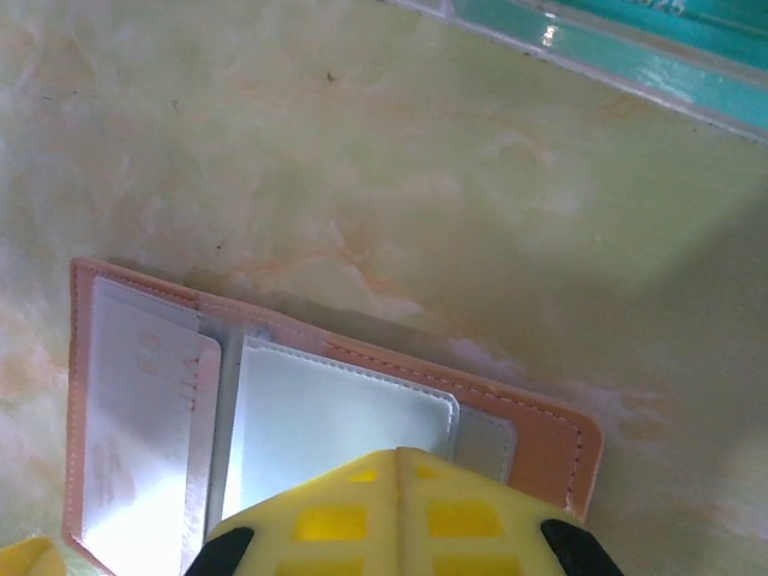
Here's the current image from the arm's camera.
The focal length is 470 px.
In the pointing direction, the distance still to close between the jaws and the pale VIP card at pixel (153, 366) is 42 millimeters.
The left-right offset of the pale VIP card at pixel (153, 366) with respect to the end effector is 69 millimeters to the left.
